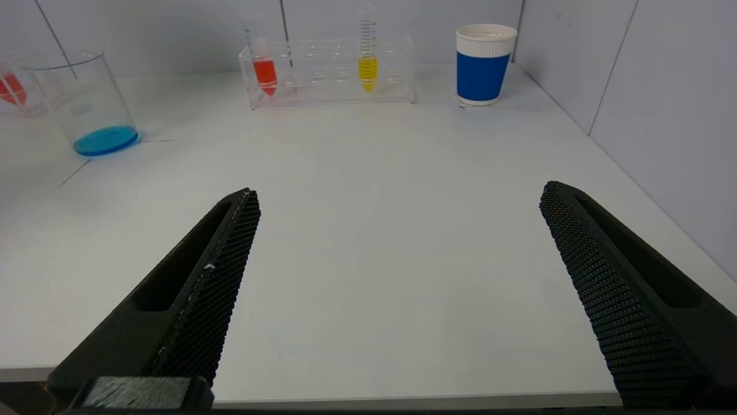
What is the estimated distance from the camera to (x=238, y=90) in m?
0.60

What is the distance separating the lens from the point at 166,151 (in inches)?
17.68

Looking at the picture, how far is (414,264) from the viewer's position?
28.9cm

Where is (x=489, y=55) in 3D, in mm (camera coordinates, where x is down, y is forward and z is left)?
(-195, 466, -147)

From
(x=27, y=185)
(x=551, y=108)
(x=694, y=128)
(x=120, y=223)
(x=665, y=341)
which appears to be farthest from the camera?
(x=551, y=108)

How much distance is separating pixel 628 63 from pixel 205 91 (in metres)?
0.57

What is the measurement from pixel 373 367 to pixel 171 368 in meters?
0.17

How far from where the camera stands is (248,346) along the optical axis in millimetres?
239

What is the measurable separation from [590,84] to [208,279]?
0.49 meters

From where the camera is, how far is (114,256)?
309 mm

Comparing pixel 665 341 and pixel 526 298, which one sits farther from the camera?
pixel 526 298

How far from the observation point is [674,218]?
0.32 m

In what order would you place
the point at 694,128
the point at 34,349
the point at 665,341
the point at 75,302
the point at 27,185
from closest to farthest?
the point at 665,341
the point at 34,349
the point at 75,302
the point at 694,128
the point at 27,185

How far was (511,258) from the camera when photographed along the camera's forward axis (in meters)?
0.29

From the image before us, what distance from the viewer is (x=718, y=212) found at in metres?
0.28

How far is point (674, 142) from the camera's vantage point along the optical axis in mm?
317

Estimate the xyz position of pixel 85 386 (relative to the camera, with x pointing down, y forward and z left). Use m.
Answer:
(0.029, 0.061, 0.047)

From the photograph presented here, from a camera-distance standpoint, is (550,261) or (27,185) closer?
(550,261)

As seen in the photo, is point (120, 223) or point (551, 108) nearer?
point (120, 223)

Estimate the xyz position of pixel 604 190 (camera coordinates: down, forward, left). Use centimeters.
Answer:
(-2.1, 35.8, -22.4)

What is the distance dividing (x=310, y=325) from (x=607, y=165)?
1.135ft

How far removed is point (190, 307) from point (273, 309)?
0.627ft

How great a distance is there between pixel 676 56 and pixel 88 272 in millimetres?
514
